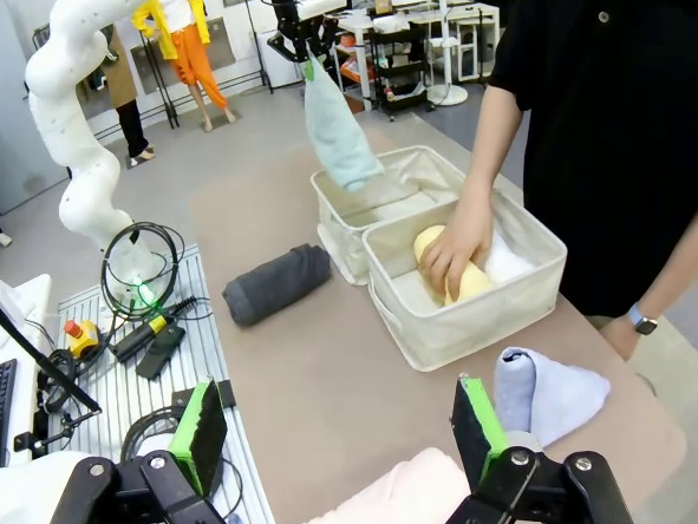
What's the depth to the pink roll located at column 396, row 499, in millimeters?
The pink roll located at column 396, row 499 sits about 473 millimeters away.
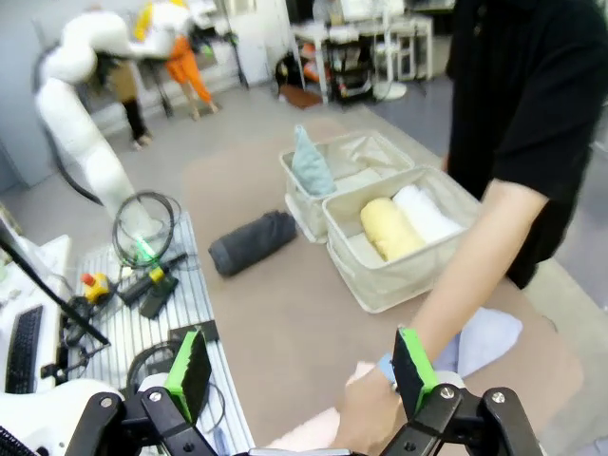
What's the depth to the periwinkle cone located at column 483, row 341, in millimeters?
The periwinkle cone located at column 483, row 341 sits about 495 millimeters away.
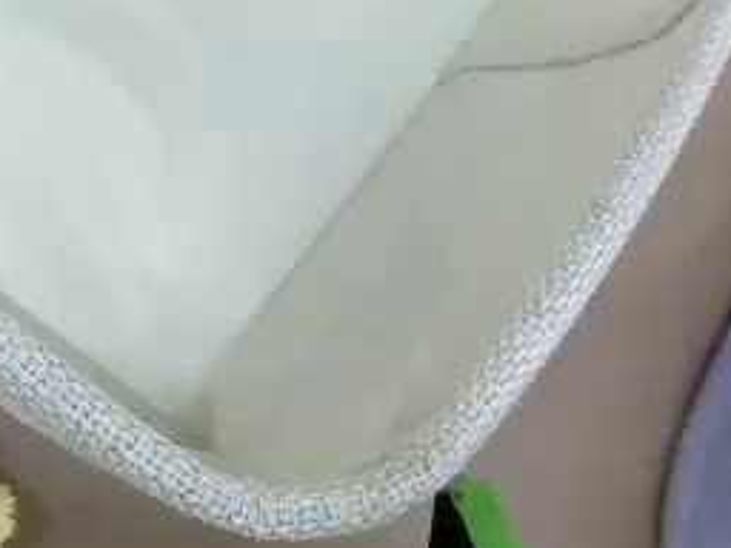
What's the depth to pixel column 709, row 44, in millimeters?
Pixel column 709, row 44 sits about 148 millimeters away.
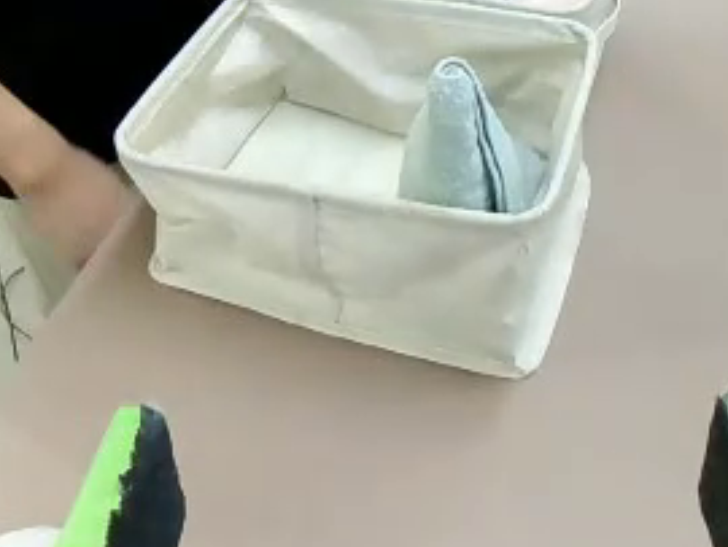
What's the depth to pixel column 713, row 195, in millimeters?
Pixel column 713, row 195 sits about 728 millimeters away.
